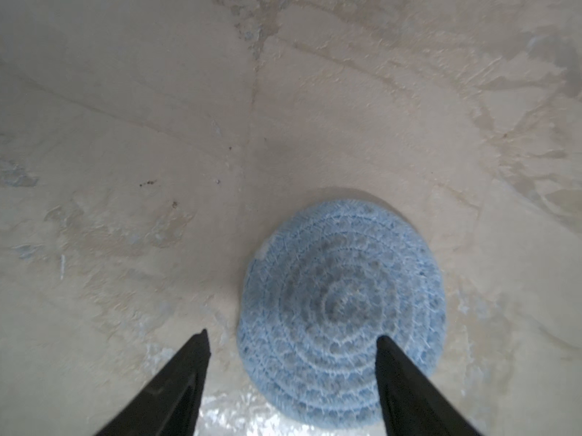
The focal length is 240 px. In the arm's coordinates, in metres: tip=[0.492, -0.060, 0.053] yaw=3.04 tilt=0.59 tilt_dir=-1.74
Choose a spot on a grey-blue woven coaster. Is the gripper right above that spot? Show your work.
Grey-blue woven coaster: at (341, 313)
Spot straight below the gripper: (286, 327)
Offset right in the picture ~ 0.028 m
Offset up in the picture ~ 0.006 m
Picture right, in the arm's axes = (cos(yaw), sin(yaw)) = (cos(3.04), sin(3.04)) = (-0.995, 0.101)
Picture up, in the arm's axes = (-sin(yaw), cos(yaw)) = (-0.101, -0.995)
Move = offset right * picture right + offset up * picture up = 0.028 * (-0.995, 0.101) + 0.006 * (-0.101, -0.995) = (-0.028, -0.003) m
Target = tip + move = (0.492, -0.060) + (-0.028, -0.003) = (0.464, -0.063) m
Length of the move = sqrt((-0.028)**2 + (-0.003)**2) = 0.028 m
Lined up (within 0.02 m)? 0.028 >= 0.02, so no
